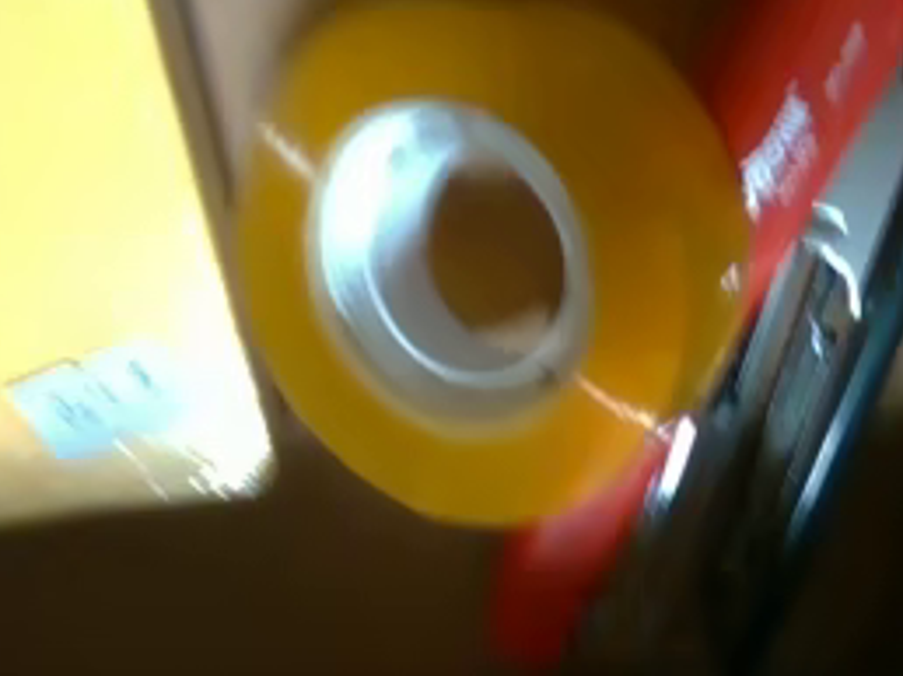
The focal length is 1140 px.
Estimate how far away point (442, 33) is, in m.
0.114
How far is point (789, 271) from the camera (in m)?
0.135
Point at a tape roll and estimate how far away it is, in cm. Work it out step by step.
Pixel: (484, 415)
Edges: (476, 524), (505, 6)
Size in the image = √((505 − 476)² + (524 − 6)²) = 519 px
Real size ≈ 5.7 cm
Depth = focal length × real size ÷ size in the image = 1140 × 5.7 ÷ 519 = 12.5 cm
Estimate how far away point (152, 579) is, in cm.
17.3
